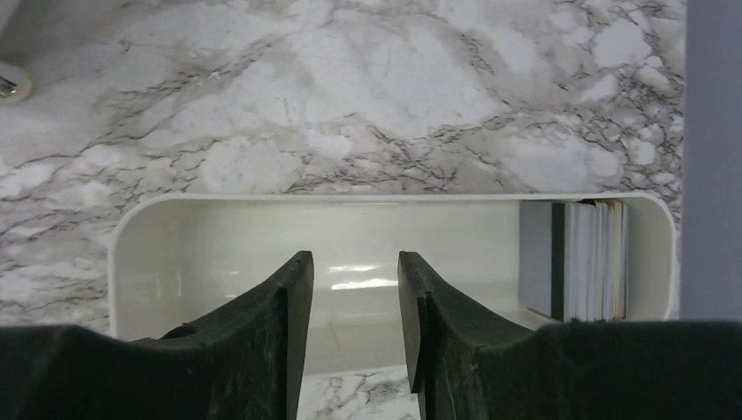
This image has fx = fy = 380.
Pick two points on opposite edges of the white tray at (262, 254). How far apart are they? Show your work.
Real size ≈ 13.5 cm
Opposite edges: (392, 196), (393, 367)
Apparent size = √((393 - 392)² + (367 - 196)²) = 171 px
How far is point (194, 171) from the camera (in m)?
0.26
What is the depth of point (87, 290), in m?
0.25
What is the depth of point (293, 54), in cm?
26.7
